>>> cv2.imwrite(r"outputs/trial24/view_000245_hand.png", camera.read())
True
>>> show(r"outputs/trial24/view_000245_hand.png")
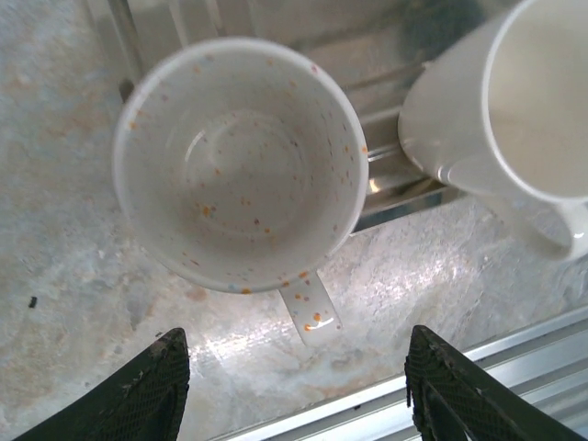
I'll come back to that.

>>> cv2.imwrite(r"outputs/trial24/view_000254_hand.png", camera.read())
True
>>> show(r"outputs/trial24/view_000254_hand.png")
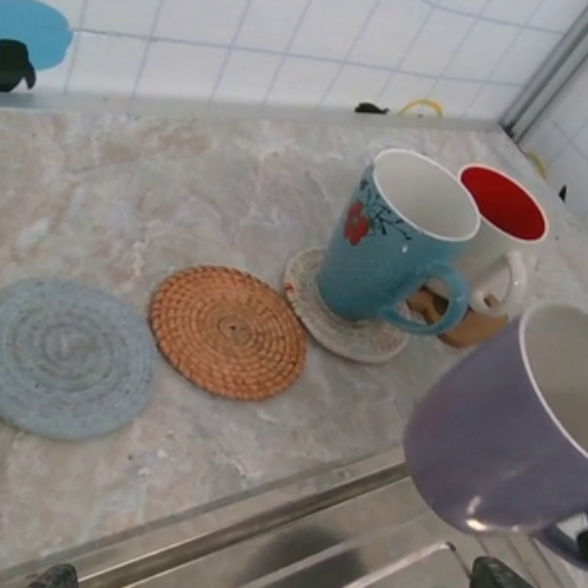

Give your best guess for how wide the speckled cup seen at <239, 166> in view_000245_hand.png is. ~9.0 centimeters
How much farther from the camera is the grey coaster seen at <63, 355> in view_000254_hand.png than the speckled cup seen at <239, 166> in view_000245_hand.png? 15.4 centimeters
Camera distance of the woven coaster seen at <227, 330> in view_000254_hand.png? ~43.3 centimeters
